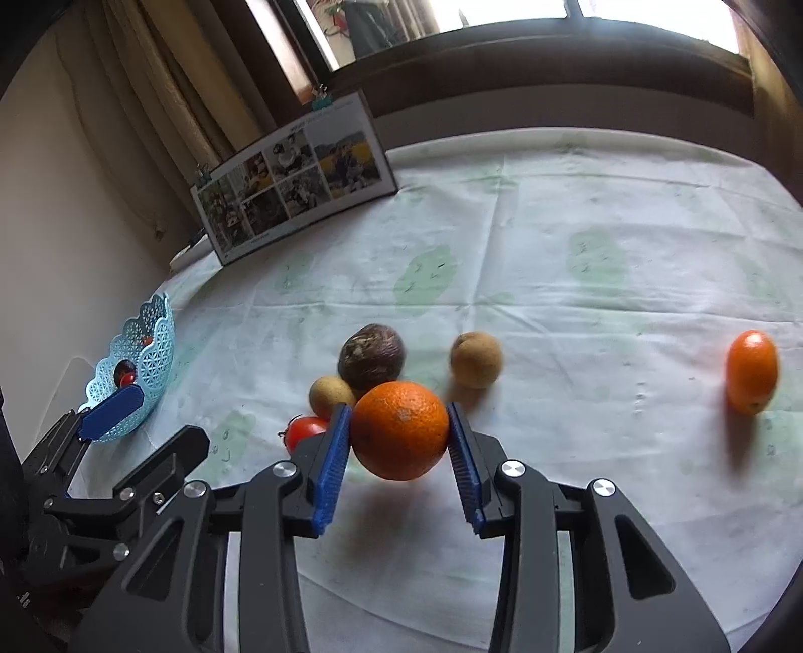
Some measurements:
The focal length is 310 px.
1. Is the tan round fruit at pixel (475, 359)'s width bigger than 0.05 m? Reply YES or NO.
NO
2. What distance separates the big orange at pixel (400, 422) from the camera? Answer in m.
The big orange at pixel (400, 422) lies at roughly 0.10 m from the camera.
3. Compute the norm of the vector from the tan round fruit at pixel (475, 359) to the dark brown fruit at pixel (372, 356). Answer in m.
The estimated distance from the dark brown fruit at pixel (372, 356) to the tan round fruit at pixel (475, 359) is 0.05 m.
